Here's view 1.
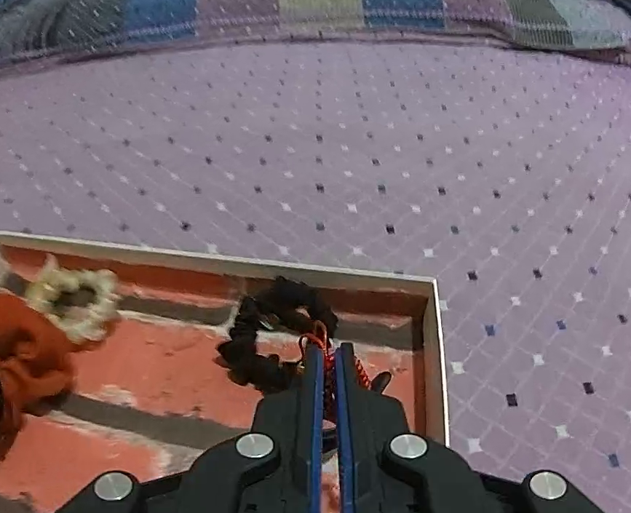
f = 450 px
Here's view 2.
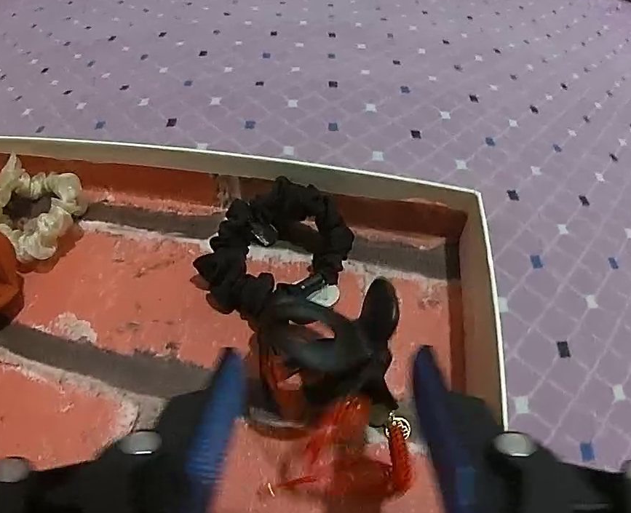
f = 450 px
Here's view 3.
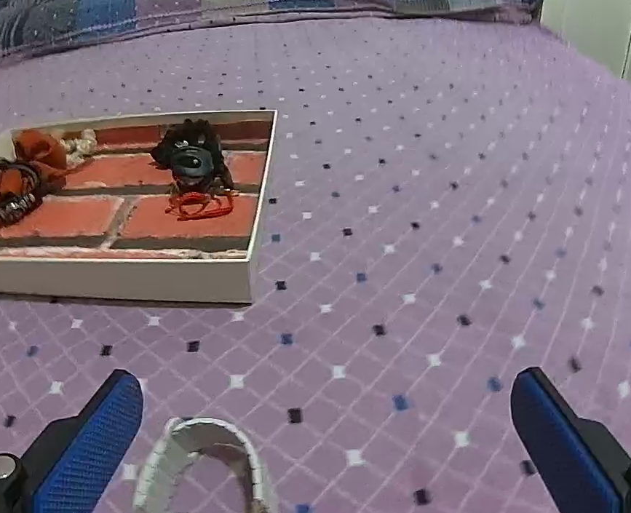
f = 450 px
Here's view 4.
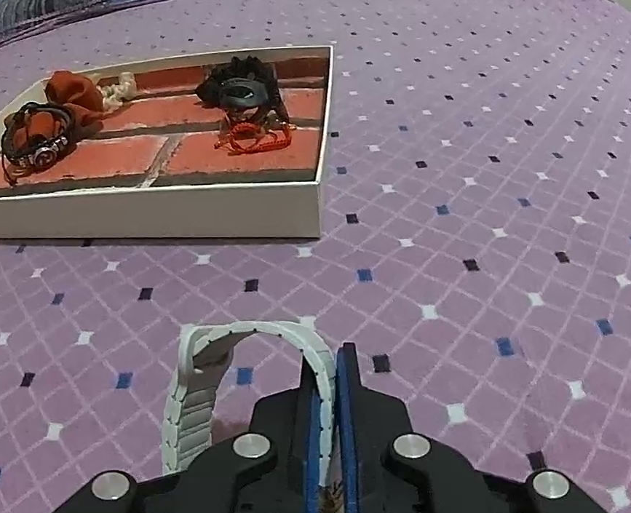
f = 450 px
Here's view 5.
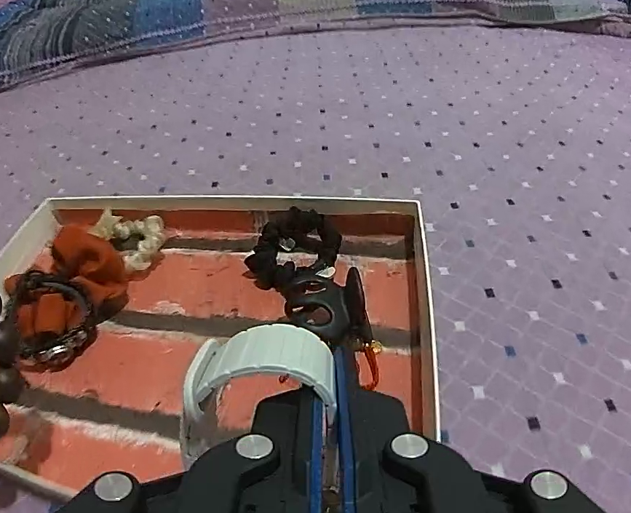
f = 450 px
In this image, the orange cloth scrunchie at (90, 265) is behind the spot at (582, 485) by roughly 98mm.
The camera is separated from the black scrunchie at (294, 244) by 336mm.
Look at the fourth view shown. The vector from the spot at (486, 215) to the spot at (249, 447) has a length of 204mm.
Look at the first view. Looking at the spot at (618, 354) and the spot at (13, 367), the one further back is the spot at (618, 354).
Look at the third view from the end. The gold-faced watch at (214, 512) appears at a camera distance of 168mm.
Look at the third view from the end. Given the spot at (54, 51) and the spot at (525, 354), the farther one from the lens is the spot at (54, 51).
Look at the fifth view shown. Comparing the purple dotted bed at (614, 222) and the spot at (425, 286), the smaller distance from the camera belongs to the spot at (425, 286).
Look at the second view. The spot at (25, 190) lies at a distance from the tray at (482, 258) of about 235mm.
